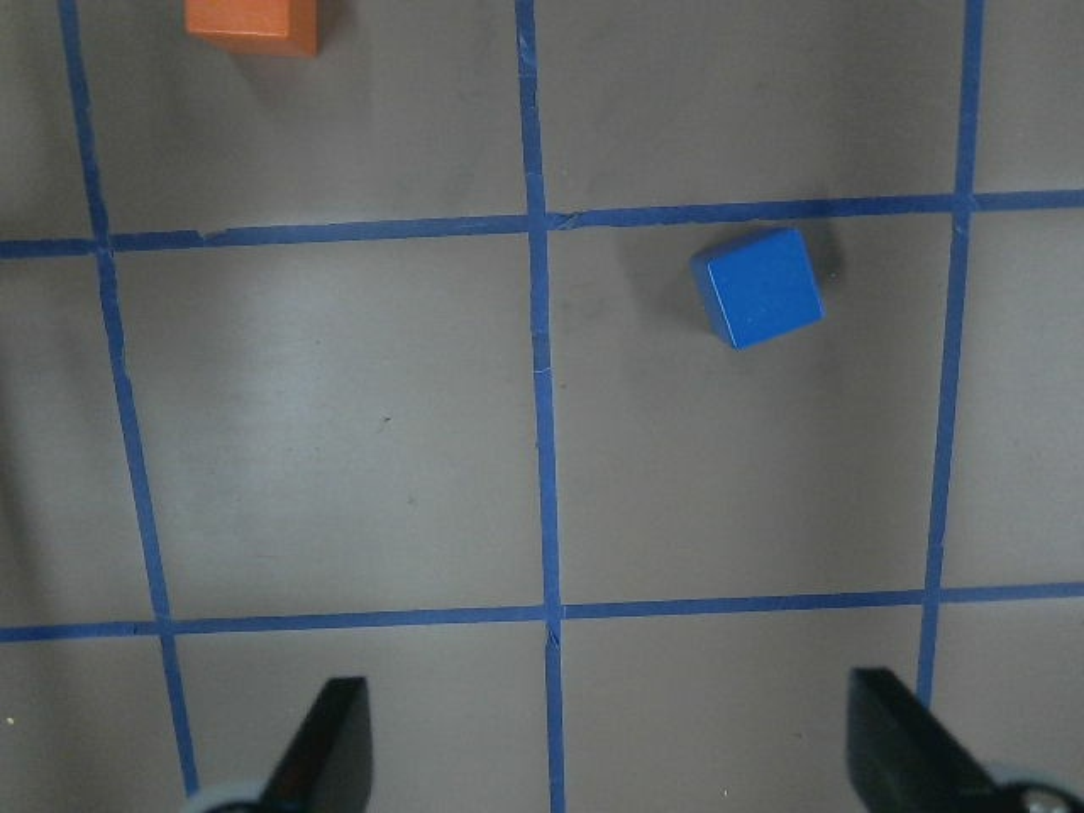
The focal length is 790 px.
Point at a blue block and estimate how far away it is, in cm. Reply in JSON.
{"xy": [754, 280], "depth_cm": 39.8}
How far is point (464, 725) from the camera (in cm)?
51.7
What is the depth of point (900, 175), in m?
0.436
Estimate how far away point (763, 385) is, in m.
0.463
